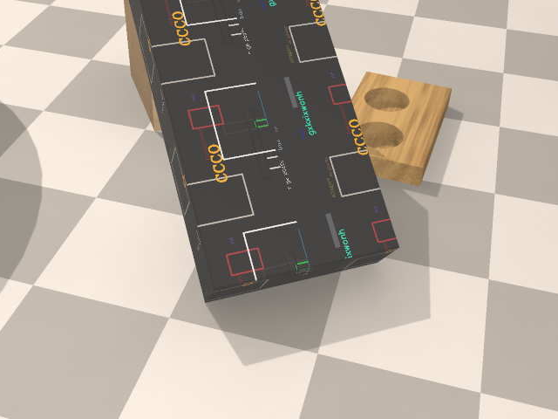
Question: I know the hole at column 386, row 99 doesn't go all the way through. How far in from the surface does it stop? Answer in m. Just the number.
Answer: 0.008

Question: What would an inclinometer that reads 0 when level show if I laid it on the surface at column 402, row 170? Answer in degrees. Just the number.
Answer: 90

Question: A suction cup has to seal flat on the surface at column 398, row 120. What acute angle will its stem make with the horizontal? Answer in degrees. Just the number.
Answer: 90

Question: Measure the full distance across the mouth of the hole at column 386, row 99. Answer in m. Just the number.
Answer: 0.021

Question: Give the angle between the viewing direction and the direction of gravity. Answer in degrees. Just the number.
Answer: 50

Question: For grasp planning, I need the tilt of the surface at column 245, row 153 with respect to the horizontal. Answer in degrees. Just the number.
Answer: 33

